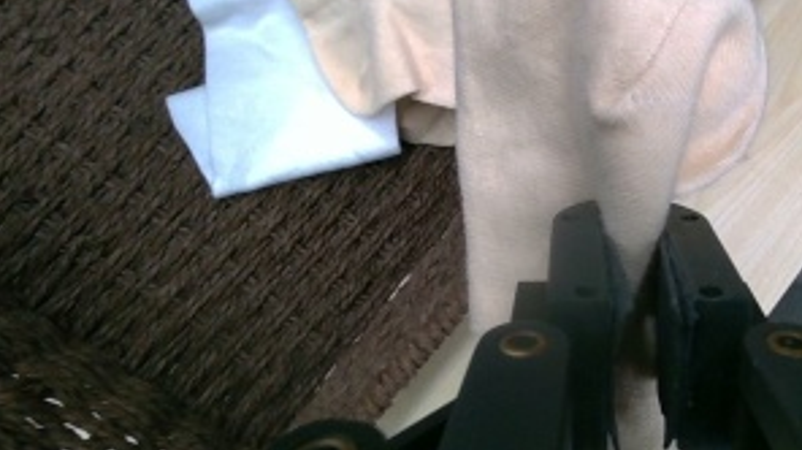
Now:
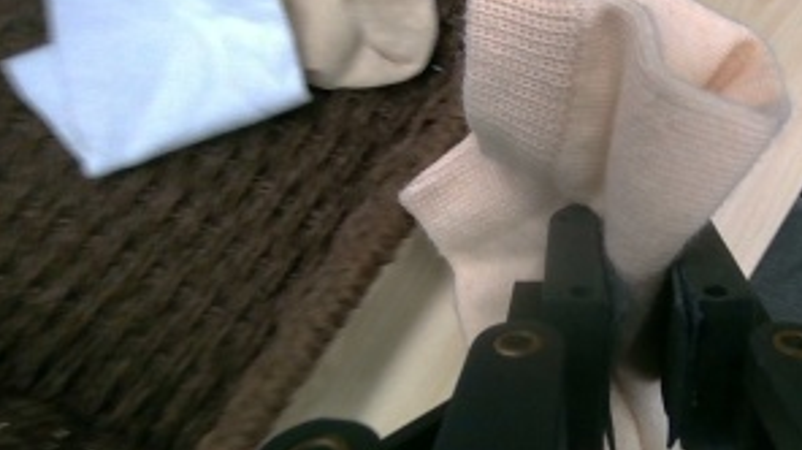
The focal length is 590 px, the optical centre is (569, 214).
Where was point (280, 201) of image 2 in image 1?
[360, 233]
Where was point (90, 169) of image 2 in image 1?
[214, 190]
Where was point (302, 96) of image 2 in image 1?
[393, 147]
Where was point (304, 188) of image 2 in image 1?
[382, 223]
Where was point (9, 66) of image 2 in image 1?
[167, 102]
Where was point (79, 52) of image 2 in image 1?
[223, 96]
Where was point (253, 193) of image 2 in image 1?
[339, 223]
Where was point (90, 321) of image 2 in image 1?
[192, 317]
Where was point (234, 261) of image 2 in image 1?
[316, 279]
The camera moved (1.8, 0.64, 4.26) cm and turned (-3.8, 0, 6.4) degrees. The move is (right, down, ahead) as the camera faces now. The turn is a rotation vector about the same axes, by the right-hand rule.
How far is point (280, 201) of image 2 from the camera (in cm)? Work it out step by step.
In image 1: (360, 233)
Lens distortion: small
Corrected for the turn = (360, 233) rotated by (3.8, 0, -6.4) degrees = (361, 217)
Parallax in x = 361 − 280 = 81 px
Pixels from centre = 361 − 569 = -208 px
Depth = (focal length × move right − pixels from centre × move ahead) ÷ parallax = (590 × 1.8 − (-208) × 4.26) ÷ 81 = (1062 − (-886.08)) ÷ 81 = 1948.08 ÷ 81 = 24.1 cm
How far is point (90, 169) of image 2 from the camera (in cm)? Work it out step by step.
In image 1: (214, 190)
Lens distortion: small
Corrected for the turn = (214, 190) rotated by (3.8, 0, -6.4) degrees = (210, 191)
Parallax in x = 210 − 90 = 120 px
Pixels from centre = 210 − 569 = -359 px
Depth = (focal length × move right − pixels from centre × move ahead) ÷ parallax = (590 × 1.8 − (-359) × 4.26) ÷ 120 = (1062 − (-1529.34)) ÷ 120 = 2591.34 ÷ 120 = 21.6 cm
